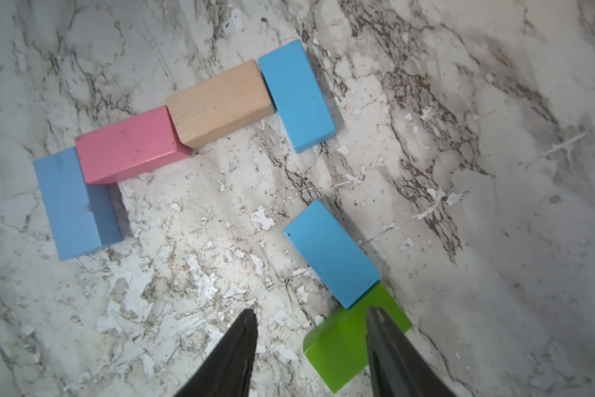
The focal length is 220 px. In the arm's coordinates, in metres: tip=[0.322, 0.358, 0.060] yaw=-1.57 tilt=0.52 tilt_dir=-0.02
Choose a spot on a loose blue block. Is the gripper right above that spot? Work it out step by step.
Loose blue block: pixel (331, 253)
Spot straight below the gripper: (306, 283)
Offset right in the image: about 0.015 m
Offset up in the image: about 0.022 m
Image right, in the arm's axes = (cos(yaw), sin(yaw)) = (cos(-1.57), sin(-1.57)) = (0.001, -1.000)
Image up, in the arm's axes = (-sin(yaw), cos(yaw)) = (1.000, 0.001)
Move = offset right * image right + offset up * image up = 0.015 * (0.001, -1.000) + 0.022 * (1.000, 0.001) = (0.022, -0.015) m
Goal = tip + move = (0.322, 0.358) + (0.022, -0.015) = (0.344, 0.343) m
Distance to move = sqrt(0.022^2 + (-0.015)^2) = 0.027 m
Lined up (within 0.02 m)? 0.027 >= 0.02, so no
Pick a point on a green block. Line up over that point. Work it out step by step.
Green block: pixel (341, 347)
Spot straight below the gripper: (306, 283)
Offset right in the image: about 0.021 m
Offset up in the image: about -0.029 m
Image right, in the arm's axes = (cos(yaw), sin(yaw)) = (cos(-1.57), sin(-1.57)) = (0.001, -1.000)
Image up, in the arm's axes = (-sin(yaw), cos(yaw)) = (1.000, 0.001)
Move = offset right * image right + offset up * image up = 0.021 * (0.001, -1.000) + (-0.029) * (1.000, 0.001) = (-0.029, -0.021) m
Goal = tip + move = (0.322, 0.358) + (-0.029, -0.021) = (0.293, 0.337) m
Distance to move = sqrt((-0.029)^2 + (-0.021)^2) = 0.036 m
Lined up already (within 0.02 m)? 0.036 >= 0.02, so no
